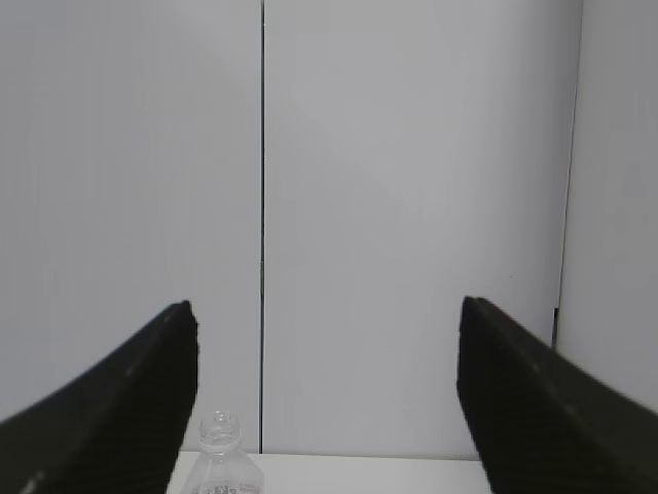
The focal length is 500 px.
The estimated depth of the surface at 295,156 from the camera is 62 cm.
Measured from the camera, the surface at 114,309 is 65 cm away.
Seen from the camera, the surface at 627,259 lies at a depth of 51 cm.
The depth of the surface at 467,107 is 61 cm.
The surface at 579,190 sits 59 cm from the camera.
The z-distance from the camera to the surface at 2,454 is 7 cm.
